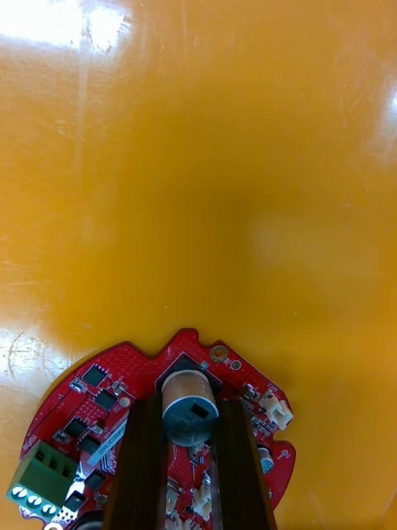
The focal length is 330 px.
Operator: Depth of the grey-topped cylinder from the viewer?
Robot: ~0.093 metres
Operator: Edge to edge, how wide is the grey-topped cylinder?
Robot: ~0.015 metres
